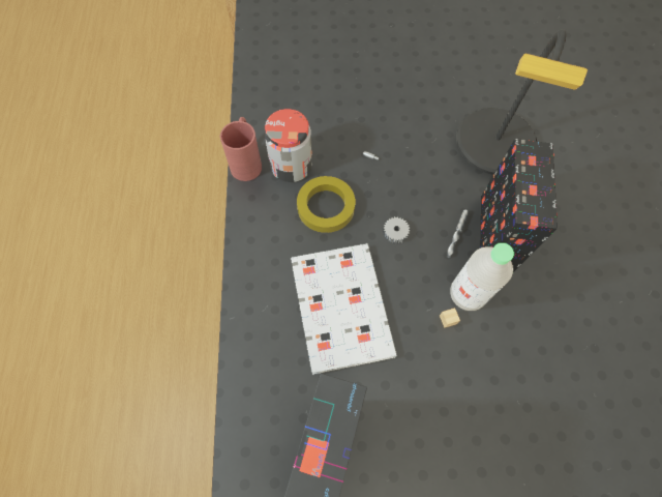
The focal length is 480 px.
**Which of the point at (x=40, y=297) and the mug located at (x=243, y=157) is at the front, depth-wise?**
mug located at (x=243, y=157)

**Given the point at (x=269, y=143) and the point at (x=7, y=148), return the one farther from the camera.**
point at (x=7, y=148)

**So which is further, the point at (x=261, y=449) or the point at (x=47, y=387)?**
point at (x=47, y=387)

